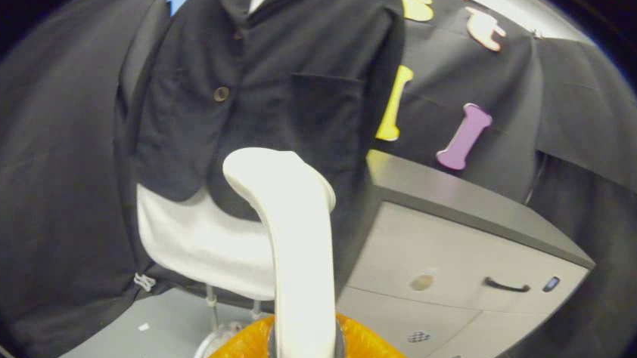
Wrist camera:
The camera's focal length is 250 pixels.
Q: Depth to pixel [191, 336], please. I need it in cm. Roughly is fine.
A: around 88 centimeters
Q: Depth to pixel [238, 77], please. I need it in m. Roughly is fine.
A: around 0.31 meters
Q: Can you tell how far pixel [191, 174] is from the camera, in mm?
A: around 317 millimeters
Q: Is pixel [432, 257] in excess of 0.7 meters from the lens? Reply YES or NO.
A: NO
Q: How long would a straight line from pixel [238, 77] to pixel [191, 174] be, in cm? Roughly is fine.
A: around 17 centimeters
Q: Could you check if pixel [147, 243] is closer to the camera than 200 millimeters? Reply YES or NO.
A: NO
